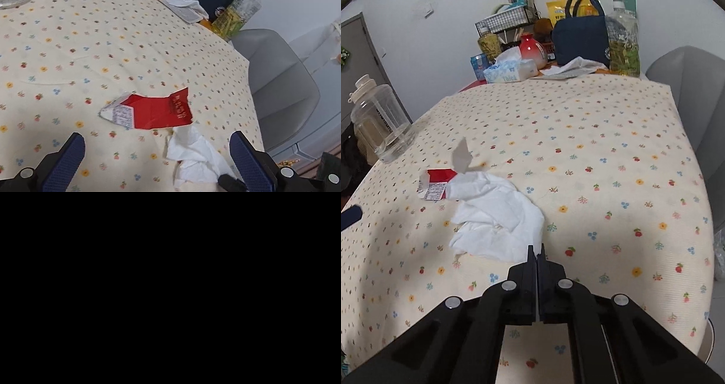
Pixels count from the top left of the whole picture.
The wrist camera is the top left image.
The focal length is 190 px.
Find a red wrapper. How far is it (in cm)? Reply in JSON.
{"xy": [153, 111], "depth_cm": 23.4}
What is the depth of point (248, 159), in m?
0.08
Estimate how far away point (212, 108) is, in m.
0.32
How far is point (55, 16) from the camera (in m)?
0.25
